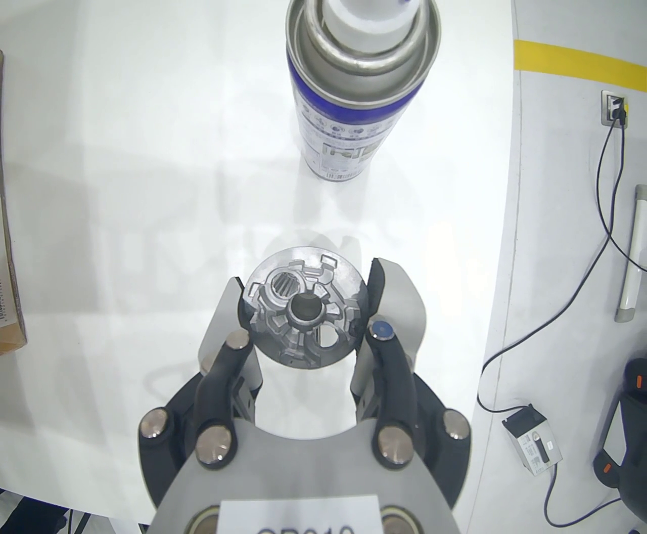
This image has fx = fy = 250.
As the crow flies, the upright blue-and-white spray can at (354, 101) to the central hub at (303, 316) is 77 millimetres.
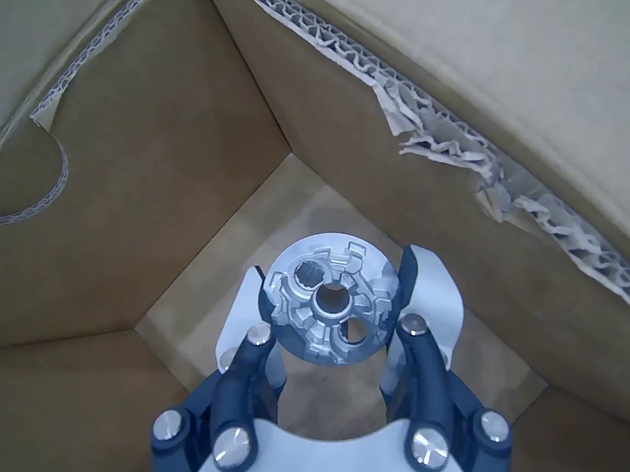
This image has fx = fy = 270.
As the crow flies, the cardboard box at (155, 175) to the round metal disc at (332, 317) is 136 millimetres.
